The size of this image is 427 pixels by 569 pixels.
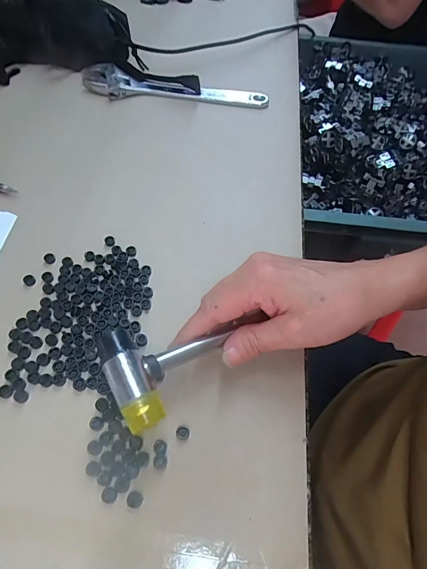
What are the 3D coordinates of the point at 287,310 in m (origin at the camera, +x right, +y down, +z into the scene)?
(0.046, 0.016, 0.228)

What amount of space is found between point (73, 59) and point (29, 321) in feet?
1.279

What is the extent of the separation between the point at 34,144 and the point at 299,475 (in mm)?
445

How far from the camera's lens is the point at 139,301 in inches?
12.05

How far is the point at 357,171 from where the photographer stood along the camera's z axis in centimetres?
52.7

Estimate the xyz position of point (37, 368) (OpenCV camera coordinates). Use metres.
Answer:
(-0.132, 0.063, 0.272)

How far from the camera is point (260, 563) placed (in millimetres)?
214

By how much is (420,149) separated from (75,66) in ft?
1.728

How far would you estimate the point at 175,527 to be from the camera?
224 millimetres

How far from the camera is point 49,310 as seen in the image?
298 mm

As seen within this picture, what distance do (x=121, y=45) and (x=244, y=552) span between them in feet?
1.849

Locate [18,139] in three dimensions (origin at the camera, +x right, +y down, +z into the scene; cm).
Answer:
(-23.2, -17.2, 43.2)

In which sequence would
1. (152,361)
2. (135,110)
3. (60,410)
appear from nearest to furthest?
(152,361)
(60,410)
(135,110)

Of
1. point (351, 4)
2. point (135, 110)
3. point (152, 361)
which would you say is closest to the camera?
point (152, 361)

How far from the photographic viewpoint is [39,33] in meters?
0.473

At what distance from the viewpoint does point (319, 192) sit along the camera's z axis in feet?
1.710

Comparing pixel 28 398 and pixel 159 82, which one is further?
pixel 159 82

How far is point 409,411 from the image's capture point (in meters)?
0.274

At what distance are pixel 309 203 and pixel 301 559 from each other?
0.421m

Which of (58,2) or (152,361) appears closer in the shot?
(152,361)

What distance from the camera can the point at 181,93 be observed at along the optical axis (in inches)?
18.62

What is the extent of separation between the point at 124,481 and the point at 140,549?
38mm
